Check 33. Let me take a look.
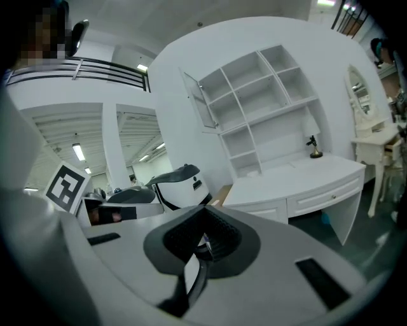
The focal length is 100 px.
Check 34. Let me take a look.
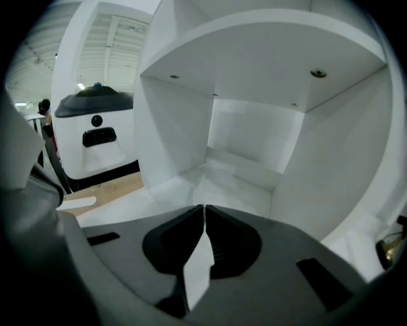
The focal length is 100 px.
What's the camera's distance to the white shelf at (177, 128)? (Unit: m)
0.21
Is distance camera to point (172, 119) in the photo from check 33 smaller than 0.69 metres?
No
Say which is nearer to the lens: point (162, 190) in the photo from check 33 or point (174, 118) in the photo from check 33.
point (162, 190) in the photo from check 33
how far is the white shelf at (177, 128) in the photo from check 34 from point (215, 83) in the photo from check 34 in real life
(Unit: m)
0.12
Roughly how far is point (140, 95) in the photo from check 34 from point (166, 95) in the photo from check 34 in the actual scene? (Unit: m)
0.05
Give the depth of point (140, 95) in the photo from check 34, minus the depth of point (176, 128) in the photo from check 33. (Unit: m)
-1.37
